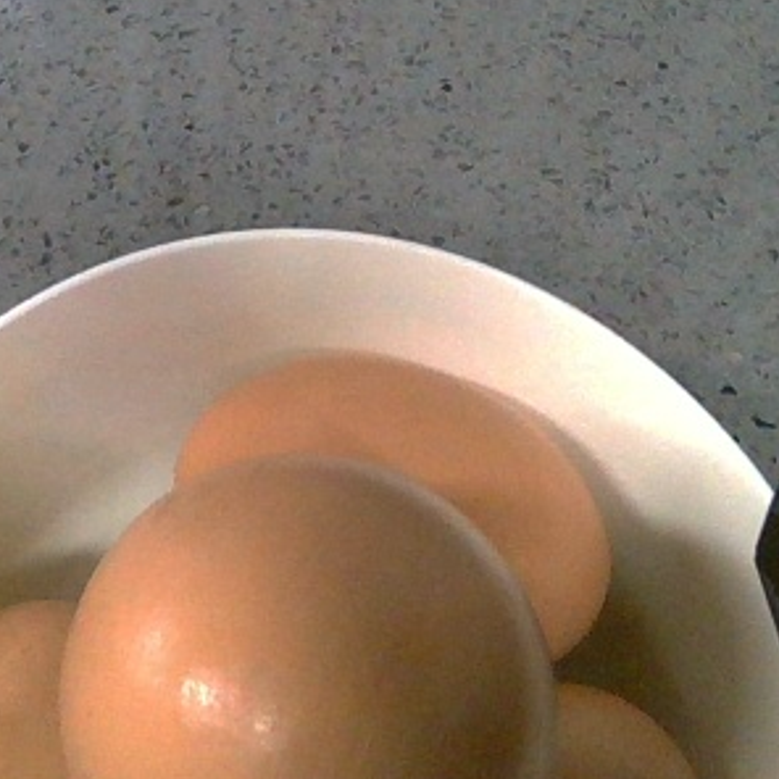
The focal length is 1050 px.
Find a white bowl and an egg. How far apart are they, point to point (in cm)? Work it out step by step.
White bowl: pixel (38, 435), depth ≈ 13.9 cm
Egg: pixel (464, 440), depth ≈ 13.0 cm
Gap in the image plane ≈ 5.5 cm
Depth gap = 13.9 - 13.0 = 0.9 cm
Straight-line distance = √(gap in the image plane² + depth gap²) = √(5.5² + 0.9²) = 5.6 cm
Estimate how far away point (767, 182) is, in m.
0.21
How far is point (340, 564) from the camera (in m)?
0.09
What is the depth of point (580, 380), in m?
0.14
